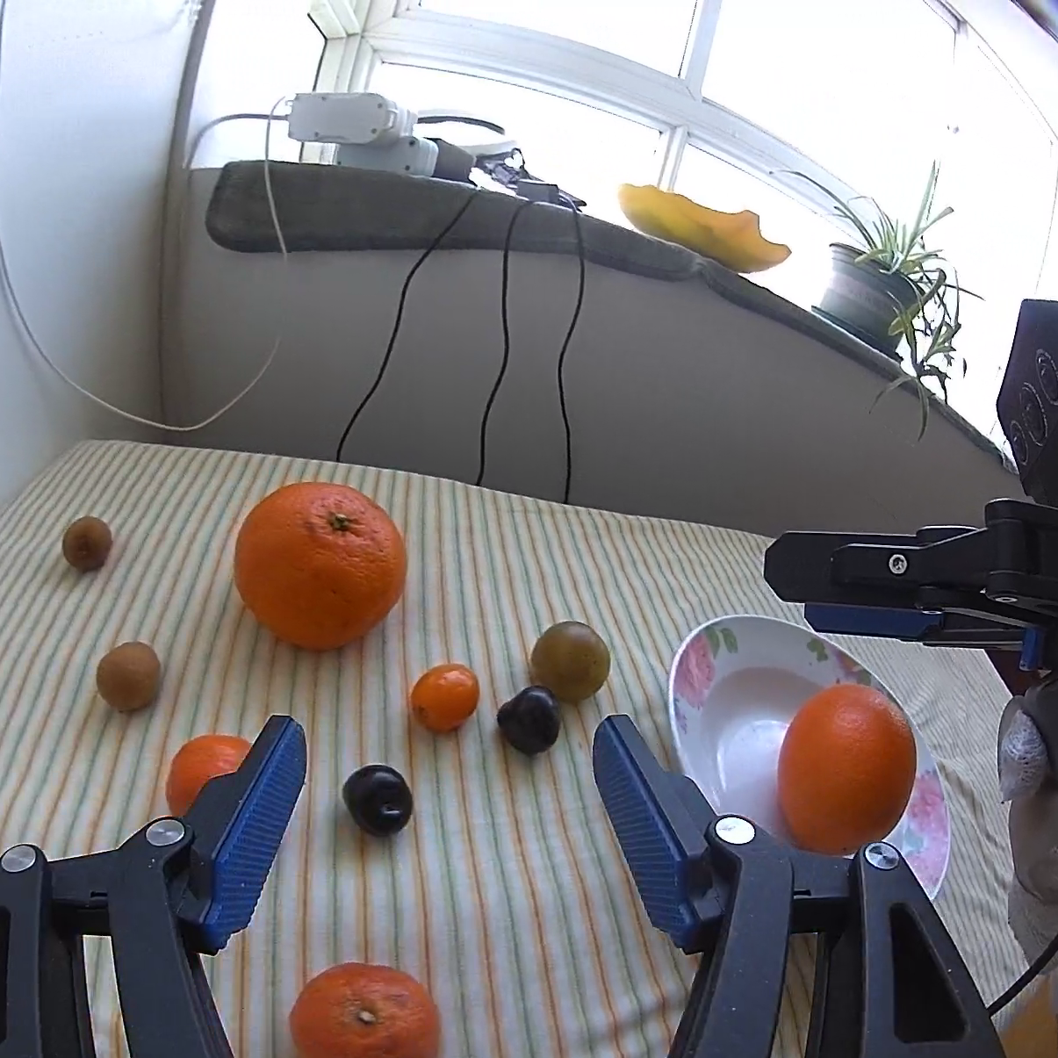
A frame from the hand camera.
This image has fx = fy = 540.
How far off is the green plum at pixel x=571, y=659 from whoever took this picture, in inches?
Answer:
approximately 9 in
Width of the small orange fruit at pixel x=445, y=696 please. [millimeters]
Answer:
approximately 29 mm
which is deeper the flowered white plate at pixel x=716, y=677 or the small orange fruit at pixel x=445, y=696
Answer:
the flowered white plate
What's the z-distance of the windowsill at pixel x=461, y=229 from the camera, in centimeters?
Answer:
approximately 36 cm
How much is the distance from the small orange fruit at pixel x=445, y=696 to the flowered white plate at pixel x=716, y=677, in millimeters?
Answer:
approximately 130 mm
